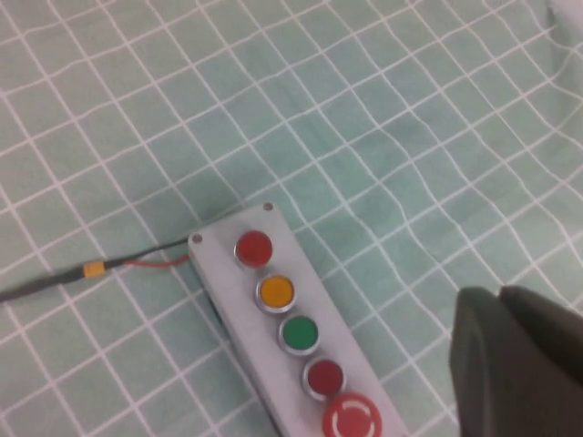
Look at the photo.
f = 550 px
<question>Work out how much farther the spot at [50, 24] lies from the camera than the spot at [410, 417] does.
1) 75mm
2) 139mm
3) 477mm
4) 258mm</question>
<answer>1)</answer>
<question>How far off is the spot at [190, 86] from whoever took this picture?
1) 325mm
2) 521mm</question>
<answer>2)</answer>
<question>Find the depth of the spot at [349, 33].
1) 572mm
2) 303mm
3) 1083mm</question>
<answer>1)</answer>
<question>Does the spot at [71, 412] appear closer to the camera than the spot at [302, 227] in this picture?
1) Yes
2) No</question>
<answer>1)</answer>
<question>The spot at [126, 50] — depth?
1) 525mm
2) 363mm
3) 174mm
4) 252mm</question>
<answer>1)</answer>
<question>Say how far the spot at [50, 24] is from the spot at [190, 86].
1) 62mm
2) 94mm
3) 144mm</question>
<answer>3)</answer>
